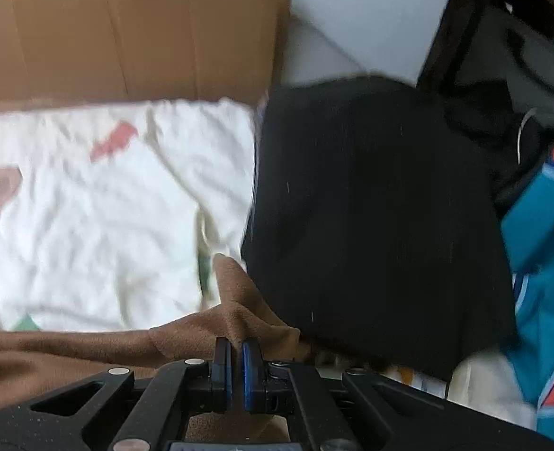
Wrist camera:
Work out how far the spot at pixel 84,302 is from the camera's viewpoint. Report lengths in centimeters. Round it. 28cm
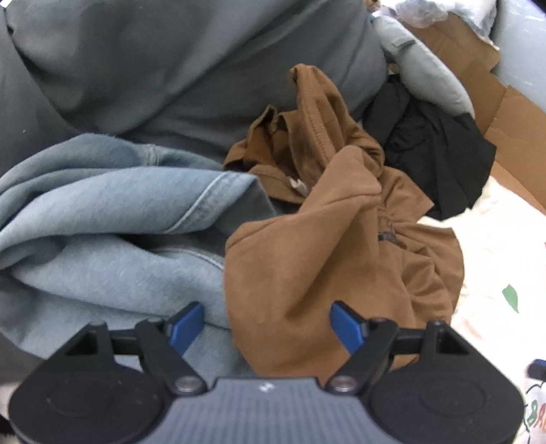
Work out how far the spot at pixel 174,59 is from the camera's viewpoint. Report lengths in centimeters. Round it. 19cm
